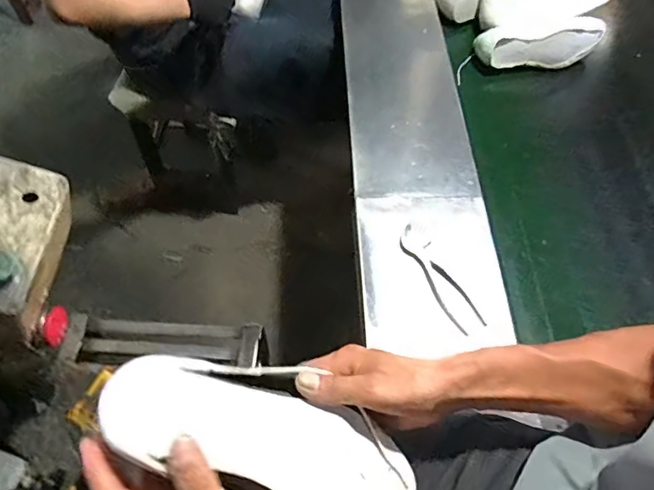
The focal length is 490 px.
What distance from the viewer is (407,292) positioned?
754 mm

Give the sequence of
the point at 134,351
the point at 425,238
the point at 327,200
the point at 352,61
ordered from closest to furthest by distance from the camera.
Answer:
the point at 425,238 → the point at 352,61 → the point at 134,351 → the point at 327,200

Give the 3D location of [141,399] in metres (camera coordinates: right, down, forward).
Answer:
(-0.137, 0.114, 0.370)

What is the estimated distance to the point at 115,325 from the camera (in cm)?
118.8

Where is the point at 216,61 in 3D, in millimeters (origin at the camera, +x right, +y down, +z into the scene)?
(-265, -444, 1181)

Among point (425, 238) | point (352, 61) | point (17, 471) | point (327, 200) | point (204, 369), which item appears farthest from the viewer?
point (327, 200)

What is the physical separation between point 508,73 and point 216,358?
0.928 meters

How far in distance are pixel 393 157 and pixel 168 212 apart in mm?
984

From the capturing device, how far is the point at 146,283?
1.501m

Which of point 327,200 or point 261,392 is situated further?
point 327,200

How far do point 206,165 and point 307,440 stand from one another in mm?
1233

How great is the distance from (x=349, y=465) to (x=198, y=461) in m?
0.130

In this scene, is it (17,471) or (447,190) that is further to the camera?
(447,190)

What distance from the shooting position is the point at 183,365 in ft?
1.277

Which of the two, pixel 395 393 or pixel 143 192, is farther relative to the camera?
pixel 143 192

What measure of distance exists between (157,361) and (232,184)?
1.237 metres

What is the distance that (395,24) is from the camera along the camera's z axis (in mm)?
1078

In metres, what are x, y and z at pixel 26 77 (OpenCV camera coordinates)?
(-1.294, -0.725, 2.123)

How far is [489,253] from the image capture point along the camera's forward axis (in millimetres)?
795

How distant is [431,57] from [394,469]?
86.0cm

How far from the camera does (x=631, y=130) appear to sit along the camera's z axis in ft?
3.446

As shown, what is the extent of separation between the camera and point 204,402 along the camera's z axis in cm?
38.5

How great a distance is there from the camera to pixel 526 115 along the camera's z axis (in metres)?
1.108
